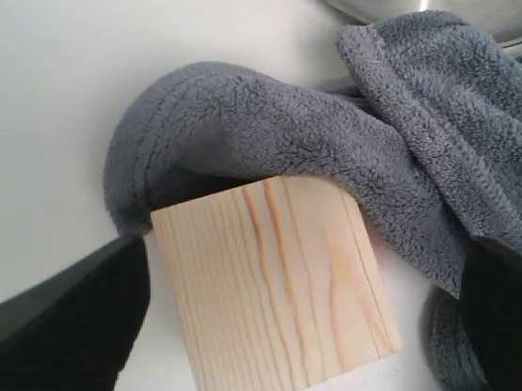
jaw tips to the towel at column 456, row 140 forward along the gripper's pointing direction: 97mm
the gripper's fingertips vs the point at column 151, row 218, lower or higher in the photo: lower
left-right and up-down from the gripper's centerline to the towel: right: 69mm, up: 11mm
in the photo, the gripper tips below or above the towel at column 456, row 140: below
